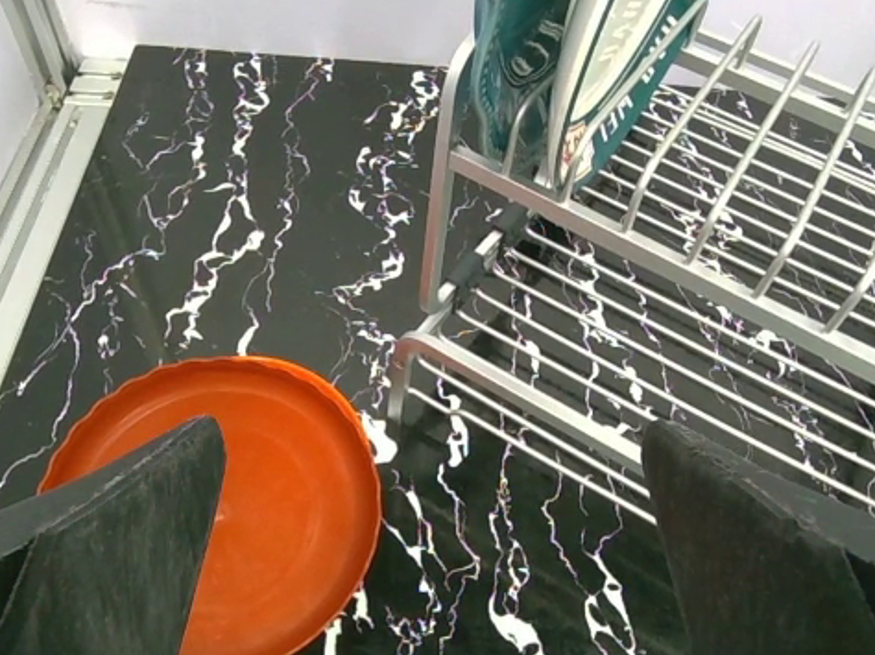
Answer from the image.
Operator: Horizontal direction for moving the red-orange plate @ (251,510) to the dish rack @ (741,307)? (left/right)
Robot: Right.
Operator: Going by the picture alone, is the dish rack @ (741,307) up or down from the red-orange plate @ (251,510)? One word.
Robot: Up.
